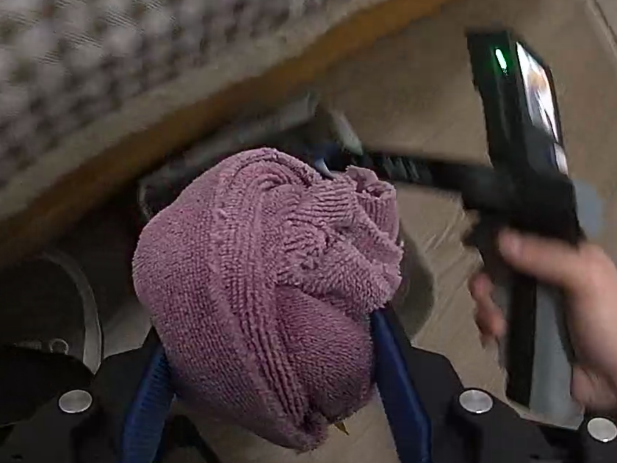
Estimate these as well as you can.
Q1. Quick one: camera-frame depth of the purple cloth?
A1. 94 mm

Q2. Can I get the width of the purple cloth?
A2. 58 mm

